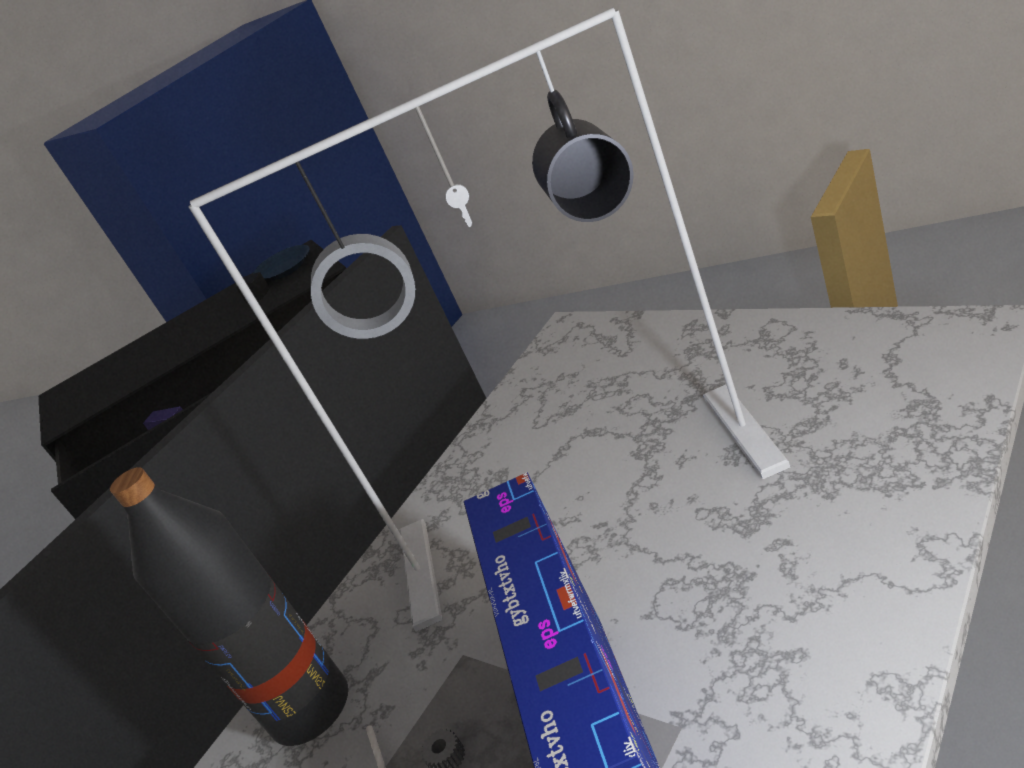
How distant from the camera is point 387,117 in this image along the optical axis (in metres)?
0.758

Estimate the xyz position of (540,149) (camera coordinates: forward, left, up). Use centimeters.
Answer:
(81.8, -2.5, 20.9)

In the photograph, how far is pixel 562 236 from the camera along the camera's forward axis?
3156mm

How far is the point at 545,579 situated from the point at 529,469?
43.6cm

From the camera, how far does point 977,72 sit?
249.0cm

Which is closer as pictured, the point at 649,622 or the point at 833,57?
the point at 649,622

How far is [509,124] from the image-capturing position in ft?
9.674

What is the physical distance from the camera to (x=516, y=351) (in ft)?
10.191

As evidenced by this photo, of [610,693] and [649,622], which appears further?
[649,622]

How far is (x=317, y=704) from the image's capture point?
2.839 ft

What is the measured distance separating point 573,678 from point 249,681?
38.2 cm

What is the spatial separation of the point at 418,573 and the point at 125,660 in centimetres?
39.3

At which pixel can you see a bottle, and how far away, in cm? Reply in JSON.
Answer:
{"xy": [230, 611], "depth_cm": 78.7}

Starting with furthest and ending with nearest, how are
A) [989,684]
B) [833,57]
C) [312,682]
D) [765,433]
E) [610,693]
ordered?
1. [833,57]
2. [989,684]
3. [765,433]
4. [312,682]
5. [610,693]

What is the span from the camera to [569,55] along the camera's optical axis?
275.7 centimetres

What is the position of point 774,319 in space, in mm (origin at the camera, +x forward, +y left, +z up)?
(1141, -326, 80)

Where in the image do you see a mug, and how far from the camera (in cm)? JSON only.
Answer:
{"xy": [581, 167], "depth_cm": 85.0}

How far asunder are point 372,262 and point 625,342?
0.416 metres

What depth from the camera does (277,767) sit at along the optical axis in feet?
2.834
